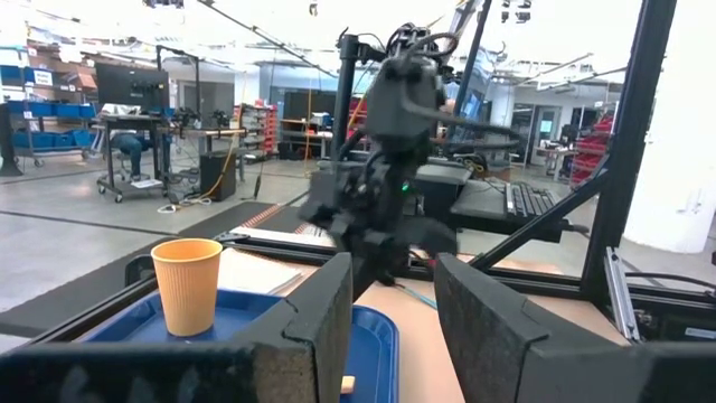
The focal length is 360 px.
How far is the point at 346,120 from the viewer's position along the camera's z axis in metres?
1.125

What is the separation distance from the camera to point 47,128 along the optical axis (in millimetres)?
3932

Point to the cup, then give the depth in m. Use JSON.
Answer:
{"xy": [187, 287], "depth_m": 0.464}

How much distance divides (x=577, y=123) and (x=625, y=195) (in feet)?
16.394

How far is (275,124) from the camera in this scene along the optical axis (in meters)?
5.188

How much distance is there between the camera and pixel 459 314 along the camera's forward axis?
84 millimetres

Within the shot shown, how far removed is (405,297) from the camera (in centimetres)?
67.6

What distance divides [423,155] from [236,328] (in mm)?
370

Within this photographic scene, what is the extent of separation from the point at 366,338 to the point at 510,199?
69.7 centimetres

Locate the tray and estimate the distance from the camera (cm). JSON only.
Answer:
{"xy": [375, 336], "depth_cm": 52.5}

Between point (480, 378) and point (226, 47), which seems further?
point (226, 47)

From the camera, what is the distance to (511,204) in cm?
98.0

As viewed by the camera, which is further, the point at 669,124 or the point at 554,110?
the point at 554,110

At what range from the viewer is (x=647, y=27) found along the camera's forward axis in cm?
52.4

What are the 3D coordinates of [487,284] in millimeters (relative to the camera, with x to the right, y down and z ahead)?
(28, 18, 81)

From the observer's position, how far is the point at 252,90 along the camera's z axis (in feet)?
17.070

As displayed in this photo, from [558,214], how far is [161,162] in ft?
13.215

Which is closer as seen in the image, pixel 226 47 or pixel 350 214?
pixel 350 214

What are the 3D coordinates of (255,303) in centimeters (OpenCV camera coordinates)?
(-16.1, 15.2, 55.3)
